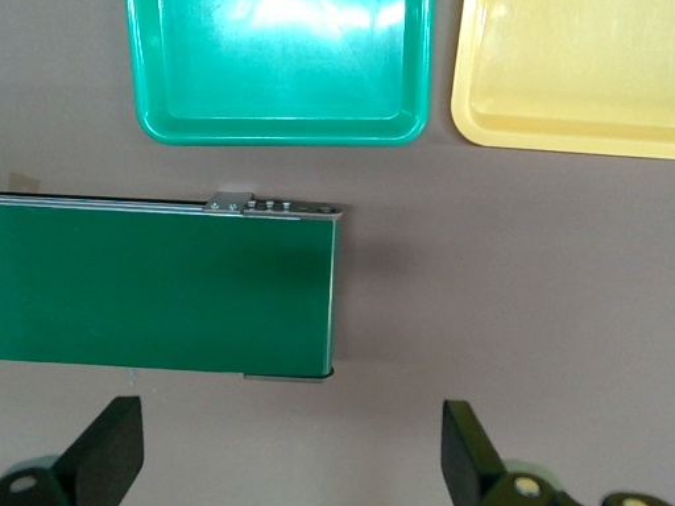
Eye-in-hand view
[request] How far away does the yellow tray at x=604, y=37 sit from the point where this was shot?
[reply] Roughly 17.1 inches
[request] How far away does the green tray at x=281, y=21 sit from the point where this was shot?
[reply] Roughly 17.2 inches
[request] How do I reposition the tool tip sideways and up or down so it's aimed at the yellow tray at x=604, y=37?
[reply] Right 9.8 inches and up 7.5 inches
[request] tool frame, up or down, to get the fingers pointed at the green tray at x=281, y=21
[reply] Up
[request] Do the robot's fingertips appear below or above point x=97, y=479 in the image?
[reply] Above
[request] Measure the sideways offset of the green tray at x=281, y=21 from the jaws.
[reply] Left 1.1 inches
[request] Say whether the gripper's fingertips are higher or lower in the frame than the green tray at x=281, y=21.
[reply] Lower
